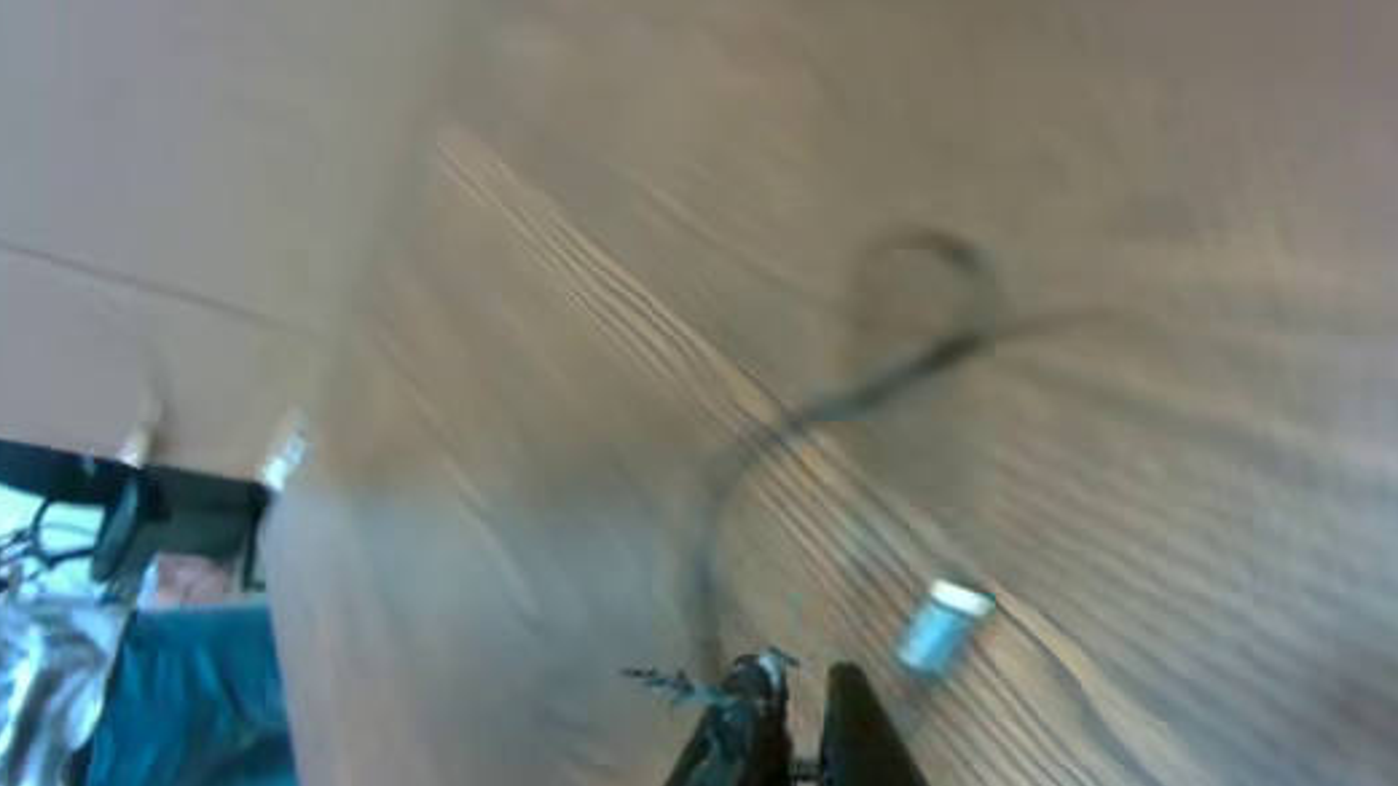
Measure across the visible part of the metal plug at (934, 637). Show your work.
True size ≈ 3.3 cm
Edges: (913, 671), (969, 586)
Size in the image = sqrt((969 - 913)^2 + (671 - 586)^2) = 102 px
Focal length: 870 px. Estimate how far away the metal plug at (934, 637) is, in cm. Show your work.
Distance = focal length * true size / size in the image = 870 * 3.3 / 102 = 28.1 cm
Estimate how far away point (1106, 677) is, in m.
0.233
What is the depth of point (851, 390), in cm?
32.5
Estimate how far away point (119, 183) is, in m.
0.642
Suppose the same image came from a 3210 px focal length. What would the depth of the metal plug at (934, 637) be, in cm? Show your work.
Distance = focal length * true size / size in the image = 3210 * 3.3 / 102 = 103.9 cm
